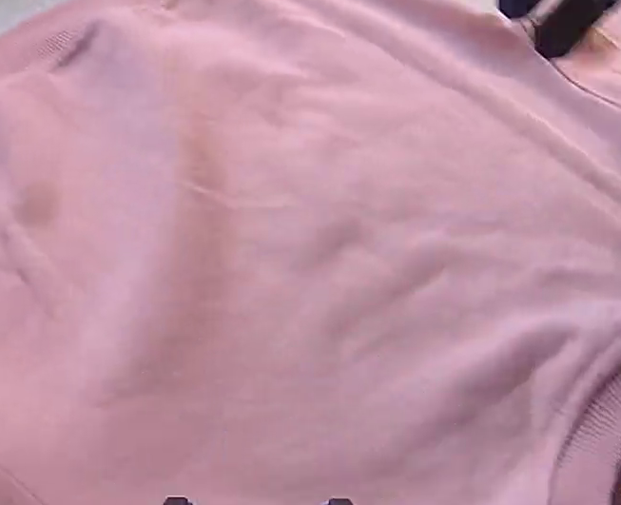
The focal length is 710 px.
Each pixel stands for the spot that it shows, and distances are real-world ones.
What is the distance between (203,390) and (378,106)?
0.164 metres

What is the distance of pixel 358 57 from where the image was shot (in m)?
0.343

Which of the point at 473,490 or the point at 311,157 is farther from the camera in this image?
the point at 311,157

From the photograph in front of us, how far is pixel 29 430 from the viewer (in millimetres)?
201

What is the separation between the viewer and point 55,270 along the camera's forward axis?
0.243m

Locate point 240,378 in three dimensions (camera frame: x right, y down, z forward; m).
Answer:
(-0.022, 0.040, 0.223)

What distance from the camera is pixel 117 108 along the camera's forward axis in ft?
0.974

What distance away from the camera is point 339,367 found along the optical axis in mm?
230

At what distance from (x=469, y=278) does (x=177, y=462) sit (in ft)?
0.412

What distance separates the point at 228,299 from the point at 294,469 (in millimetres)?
66

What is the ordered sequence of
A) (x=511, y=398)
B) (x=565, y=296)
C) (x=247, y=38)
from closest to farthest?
(x=511, y=398), (x=565, y=296), (x=247, y=38)

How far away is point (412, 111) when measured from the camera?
32.0 cm

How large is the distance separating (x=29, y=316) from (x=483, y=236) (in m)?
0.173

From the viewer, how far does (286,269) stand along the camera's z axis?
0.252m

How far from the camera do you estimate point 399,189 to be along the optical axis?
0.939 ft

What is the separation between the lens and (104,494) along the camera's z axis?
0.190m

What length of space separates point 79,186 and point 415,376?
14.7cm

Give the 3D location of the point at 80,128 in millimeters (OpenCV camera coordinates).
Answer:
(-97, -55, 290)

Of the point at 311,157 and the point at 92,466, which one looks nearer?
the point at 92,466

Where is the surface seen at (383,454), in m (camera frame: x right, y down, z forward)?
(0.023, 0.061, 0.211)

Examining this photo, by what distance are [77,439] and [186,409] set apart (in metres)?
0.035

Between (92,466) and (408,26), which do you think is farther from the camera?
(408,26)

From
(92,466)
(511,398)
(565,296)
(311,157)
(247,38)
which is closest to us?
(92,466)
